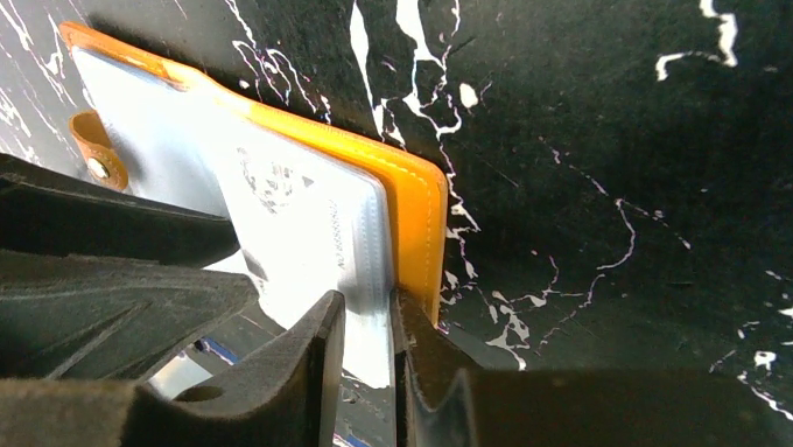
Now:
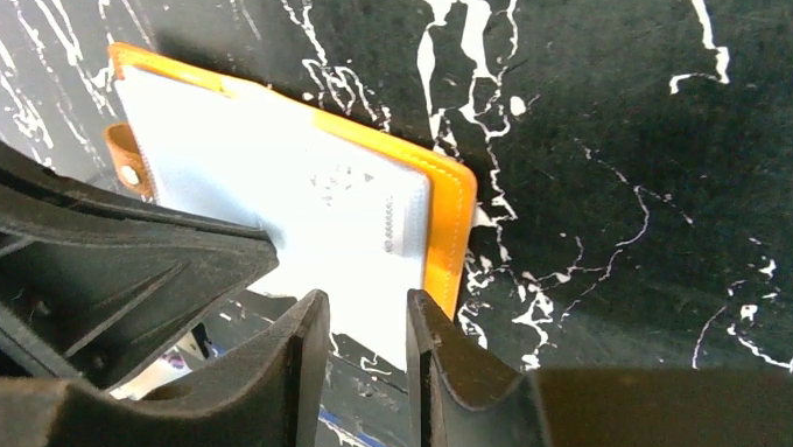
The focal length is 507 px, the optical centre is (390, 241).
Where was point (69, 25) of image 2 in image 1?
[13, 5]
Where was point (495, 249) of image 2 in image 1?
[459, 263]
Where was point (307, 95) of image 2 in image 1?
[243, 82]
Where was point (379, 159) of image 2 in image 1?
[321, 159]
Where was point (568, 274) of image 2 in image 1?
[543, 298]
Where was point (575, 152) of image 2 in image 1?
[541, 154]
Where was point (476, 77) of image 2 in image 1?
[417, 60]
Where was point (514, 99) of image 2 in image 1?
[464, 88]
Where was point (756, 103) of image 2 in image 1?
[776, 93]
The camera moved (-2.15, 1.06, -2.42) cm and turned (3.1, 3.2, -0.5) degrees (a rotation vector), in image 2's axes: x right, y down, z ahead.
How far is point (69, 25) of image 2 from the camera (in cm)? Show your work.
In image 1: (13, 5)
Lens distortion: small
Without the rotation = (13, 5) rotated by (-3.1, -3.2, 0.5) degrees = (-21, 25)
Parallax in x = -21 − 69 = -90 px
Pixels from centre = -21 − 390 = -411 px
Depth = (focal length × move right − pixels from centre × move ahead) / parallax = (507 × (-2.15) − (-411) × (-2.42)) / (-90) = (-1090.05 − 994.62) / (-90) = -2084.67 / (-90) = 23.2 cm
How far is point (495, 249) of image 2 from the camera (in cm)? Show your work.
In image 1: (459, 263)
Lens distortion: small
Without the rotation = (459, 263) rotated by (-3.1, -3.2, 0.5) degrees = (430, 291)
Parallax in x = 430 − 495 = -65 px
Pixels from centre = 430 − 390 = 40 px
Depth = (focal length × move right − pixels from centre × move ahead) / parallax = (507 × (-2.15) − 40 × (-2.42)) / (-65) = (-1090.05 − (-96.8)) / (-65) = -993.25 / (-65) = 15.3 cm
